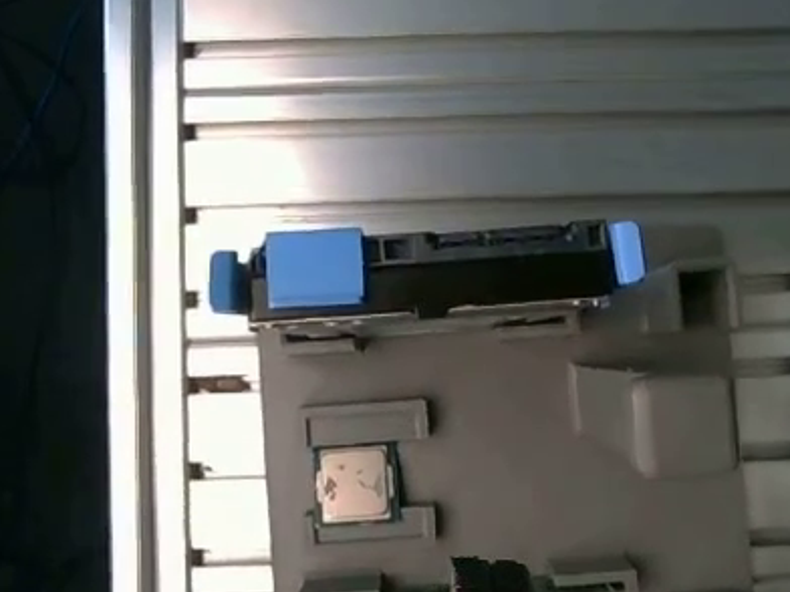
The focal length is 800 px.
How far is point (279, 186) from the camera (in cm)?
37.5
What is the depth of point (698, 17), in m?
0.382
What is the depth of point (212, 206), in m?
0.374
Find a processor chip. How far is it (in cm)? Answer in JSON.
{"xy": [351, 474], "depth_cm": 35.3}
